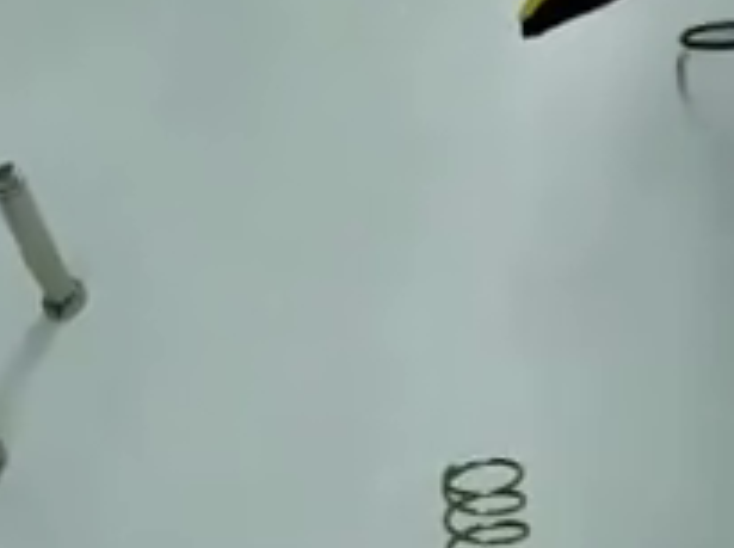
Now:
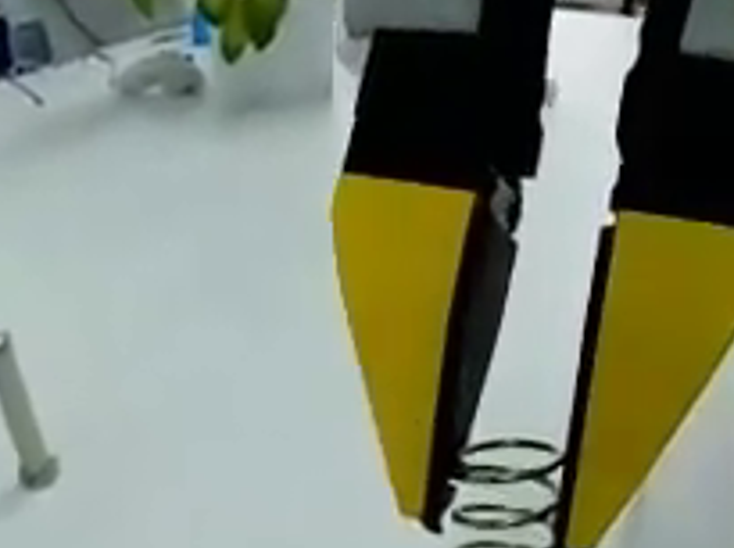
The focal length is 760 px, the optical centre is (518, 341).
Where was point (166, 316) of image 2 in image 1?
[154, 100]
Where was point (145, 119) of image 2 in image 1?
out of view
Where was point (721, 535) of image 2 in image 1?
out of view
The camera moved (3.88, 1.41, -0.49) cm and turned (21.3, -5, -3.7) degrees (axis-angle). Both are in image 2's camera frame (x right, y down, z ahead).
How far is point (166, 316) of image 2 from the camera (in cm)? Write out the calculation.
Same point in image 1: (154, 100)
Lens distortion: too large to triangulate
Depth ~ 34.7 cm
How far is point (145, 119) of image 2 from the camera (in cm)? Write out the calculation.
Same point in image 1: out of view, so can't triangulate
Depth ~ 70.4 cm
